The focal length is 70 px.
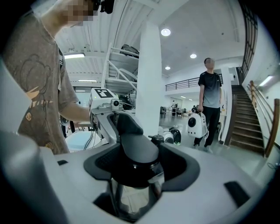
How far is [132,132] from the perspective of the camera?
6.50 inches

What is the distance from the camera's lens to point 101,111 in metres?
0.16

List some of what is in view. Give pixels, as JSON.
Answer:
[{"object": "handle", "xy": [136, 147]}]

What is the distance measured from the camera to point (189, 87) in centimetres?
493.0

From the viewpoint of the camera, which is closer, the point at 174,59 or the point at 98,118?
the point at 98,118

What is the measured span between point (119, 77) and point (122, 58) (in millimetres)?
336

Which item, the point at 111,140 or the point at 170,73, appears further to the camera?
the point at 170,73

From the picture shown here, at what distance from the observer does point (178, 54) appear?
389.6 cm

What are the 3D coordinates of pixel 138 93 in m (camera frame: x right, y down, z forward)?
(-0.020, -0.222, 0.825)

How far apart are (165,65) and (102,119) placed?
7553 mm

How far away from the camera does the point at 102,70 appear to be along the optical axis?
3.08 metres

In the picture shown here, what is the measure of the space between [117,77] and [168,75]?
775.8cm

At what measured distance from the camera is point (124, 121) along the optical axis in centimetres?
19.2

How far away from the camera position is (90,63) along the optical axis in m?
2.25

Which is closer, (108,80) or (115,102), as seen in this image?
(115,102)

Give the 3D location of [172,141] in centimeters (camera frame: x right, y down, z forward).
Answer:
(52.2, 48.0, 92.6)

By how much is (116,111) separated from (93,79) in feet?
17.05

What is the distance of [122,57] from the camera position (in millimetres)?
862
